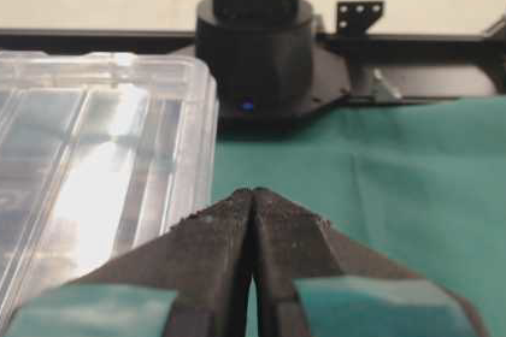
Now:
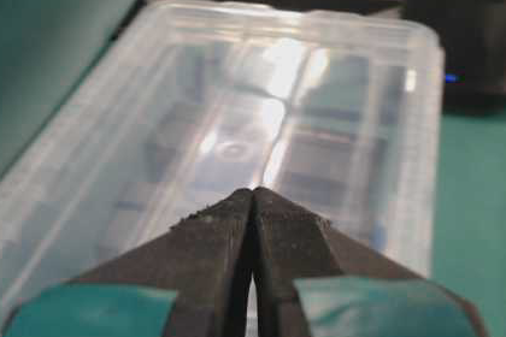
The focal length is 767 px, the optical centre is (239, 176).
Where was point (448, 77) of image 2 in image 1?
[244, 106]
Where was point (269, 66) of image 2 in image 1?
[46, 112]
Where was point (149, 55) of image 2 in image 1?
out of view
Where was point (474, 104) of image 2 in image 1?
[271, 129]
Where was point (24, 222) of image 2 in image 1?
out of view
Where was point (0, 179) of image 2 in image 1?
out of view
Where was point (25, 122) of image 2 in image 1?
out of view
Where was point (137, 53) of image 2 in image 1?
out of view
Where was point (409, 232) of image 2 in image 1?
hidden
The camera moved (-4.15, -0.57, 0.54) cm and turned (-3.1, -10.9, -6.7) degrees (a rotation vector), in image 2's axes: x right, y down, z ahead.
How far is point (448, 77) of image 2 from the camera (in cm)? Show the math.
In image 1: (244, 106)
Lens distortion: small
Corrected for the turn = (244, 106) rotated by (3.1, 10.9, 6.7) degrees = (403, 72)
Parallax in x = 403 - 448 = -45 px
Pixels from centre = 403 - 239 = 164 px
Depth = (focal length · move right - pixels from centre · move ahead) / parallax = (767 · (-4.15) - 164 · 0.54) / (-45) = (-3183.05 - 88.56) / (-45) = -3271.61 / (-45) = 72.7 cm
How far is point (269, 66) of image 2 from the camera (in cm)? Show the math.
In image 1: (46, 112)
Lens distortion: small
Corrected for the turn = (46, 112) rotated by (3.1, 10.9, 6.7) degrees = (206, 59)
Parallax in x = 206 - 269 = -63 px
Pixels from centre = 206 - 239 = -33 px
Depth = (focal length · move right - pixels from centre · move ahead) / parallax = (767 · (-4.15) - (-33) · 0.54) / (-63) = (-3183.05 - (-17.82)) / (-63) = -3165.23 / (-63) = 50.2 cm
